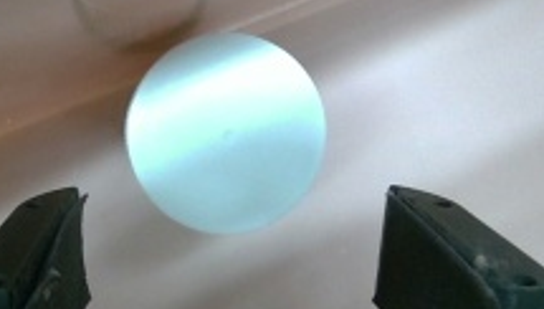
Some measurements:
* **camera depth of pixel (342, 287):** 7 in
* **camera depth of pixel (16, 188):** 6 in
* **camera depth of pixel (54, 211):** 3 in
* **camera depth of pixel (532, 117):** 8 in
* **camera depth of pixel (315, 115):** 4 in
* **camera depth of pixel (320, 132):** 4 in
